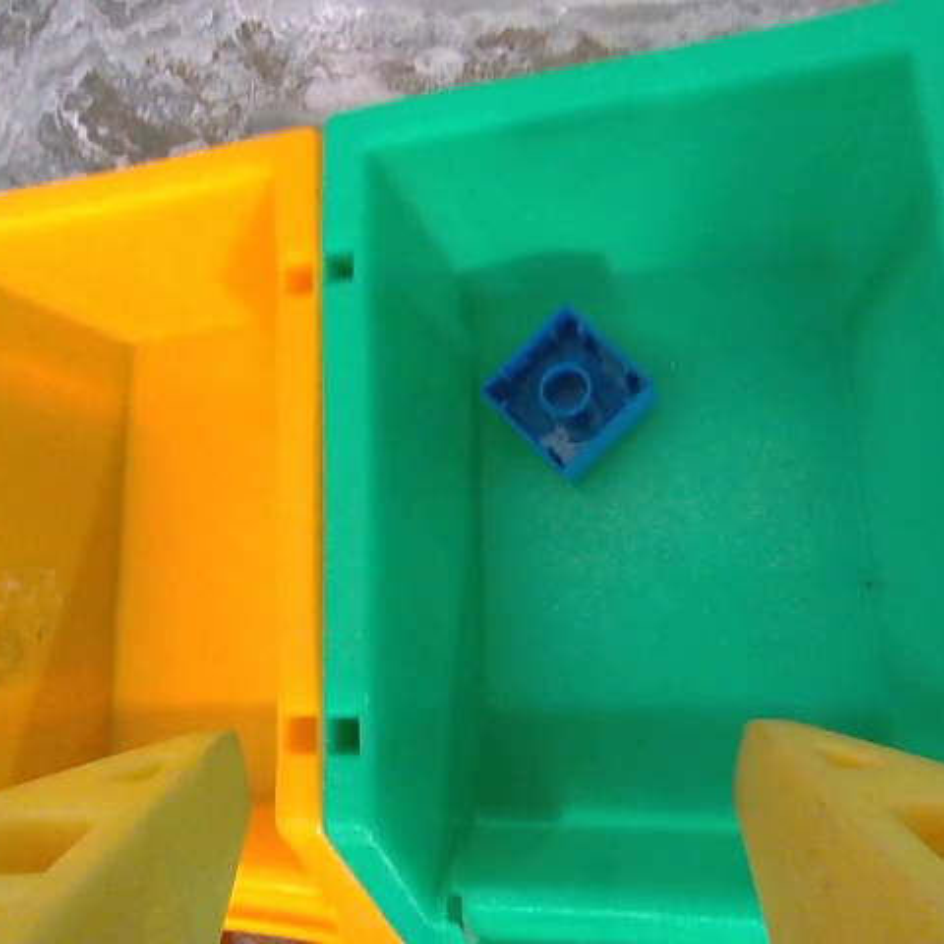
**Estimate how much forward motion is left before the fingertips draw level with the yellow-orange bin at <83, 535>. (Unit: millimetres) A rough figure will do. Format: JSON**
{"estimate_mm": 132}

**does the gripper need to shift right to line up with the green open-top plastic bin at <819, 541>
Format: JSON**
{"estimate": true}

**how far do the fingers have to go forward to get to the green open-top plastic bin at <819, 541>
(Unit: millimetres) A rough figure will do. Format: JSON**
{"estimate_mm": 95}

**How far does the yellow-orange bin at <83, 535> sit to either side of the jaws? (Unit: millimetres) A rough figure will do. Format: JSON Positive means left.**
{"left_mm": 121}

